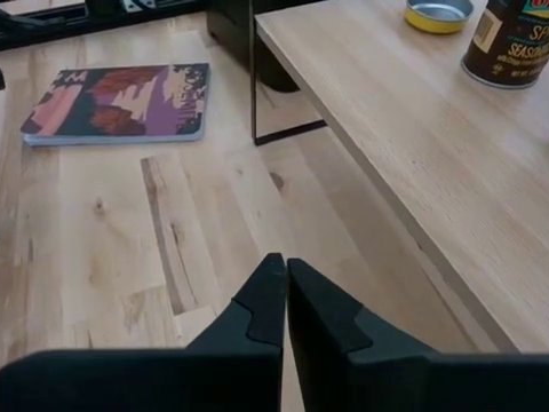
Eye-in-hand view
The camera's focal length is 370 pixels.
sensor-to-spot at (331, 224) distance:
363 mm
the spot at (407, 87) depth value:
255 mm
the spot at (220, 71) depth from viewpoint:
522 mm
the spot at (544, 74) distance to camera:
264 mm
the spot at (391, 277) depth estimate:
330 mm
shallower of the spot at (515, 290) and the spot at (295, 24):
the spot at (515, 290)
